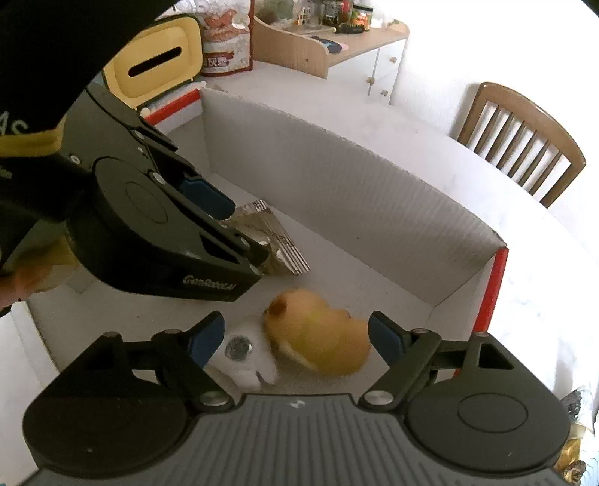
How distant is the yellow container @ (157,64) from the spot at (486,94)?
A. 182.9 centimeters
B. 86.0 centimeters
C. 40.4 centimeters
Answer: B. 86.0 centimeters
How far away does the red snack bag @ (225,37) sit from the point where this was shot?
A. 81.5 centimeters
B. 37.5 centimeters
Answer: B. 37.5 centimeters
Estimate the distance between the camera and the blurred yellow plush toy @ (322,344).
A. 9.9 centimeters
B. 16.7 centimeters
C. 5.9 centimeters
D. 28.0 centimeters
Answer: B. 16.7 centimeters
Which is farther away in this picture, the foil packet @ (277,239) or the yellow container @ (157,64)?
A. the yellow container
B. the foil packet
Answer: A. the yellow container
